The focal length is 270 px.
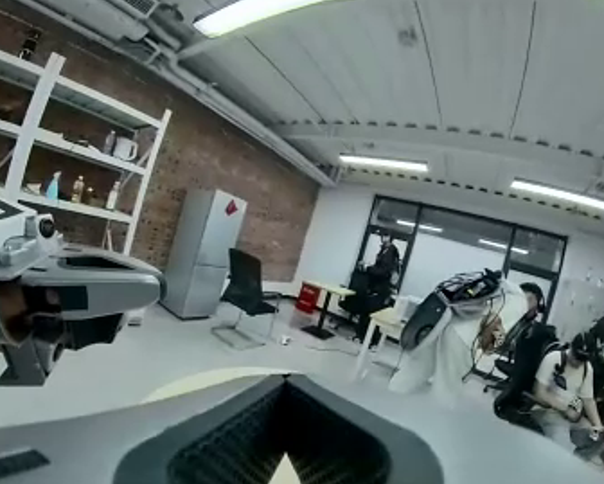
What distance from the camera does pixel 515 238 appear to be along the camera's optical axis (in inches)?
159.07

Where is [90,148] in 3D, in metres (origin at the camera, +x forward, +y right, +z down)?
(1.649, -1.566, -0.699)

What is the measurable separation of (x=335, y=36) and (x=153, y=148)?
179.4cm

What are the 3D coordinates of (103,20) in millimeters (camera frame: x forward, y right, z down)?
(1553, -1623, -1841)

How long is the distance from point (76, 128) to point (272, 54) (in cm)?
200.2

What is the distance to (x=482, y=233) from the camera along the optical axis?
432.0cm

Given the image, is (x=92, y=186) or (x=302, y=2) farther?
(x=92, y=186)

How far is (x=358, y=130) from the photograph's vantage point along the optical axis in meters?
3.381

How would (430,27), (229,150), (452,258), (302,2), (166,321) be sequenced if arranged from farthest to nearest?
1. (452,258)
2. (229,150)
3. (166,321)
4. (430,27)
5. (302,2)

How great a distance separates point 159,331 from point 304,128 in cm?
322.1

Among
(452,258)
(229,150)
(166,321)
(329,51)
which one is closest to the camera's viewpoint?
(329,51)

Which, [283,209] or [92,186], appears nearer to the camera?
[92,186]

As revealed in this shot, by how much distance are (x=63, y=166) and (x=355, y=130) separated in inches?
129.81

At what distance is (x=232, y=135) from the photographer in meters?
3.523

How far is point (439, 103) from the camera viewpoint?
2.378 meters

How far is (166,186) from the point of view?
2.908 meters

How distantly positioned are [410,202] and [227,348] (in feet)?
13.421

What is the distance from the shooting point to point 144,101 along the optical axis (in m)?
2.420

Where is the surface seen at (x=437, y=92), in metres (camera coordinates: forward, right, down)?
(2.230, 1.279, -1.387)

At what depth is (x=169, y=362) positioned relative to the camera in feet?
6.692

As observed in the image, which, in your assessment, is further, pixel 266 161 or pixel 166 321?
pixel 266 161

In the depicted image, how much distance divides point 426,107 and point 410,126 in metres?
0.512

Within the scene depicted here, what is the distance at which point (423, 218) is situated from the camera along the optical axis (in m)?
4.856
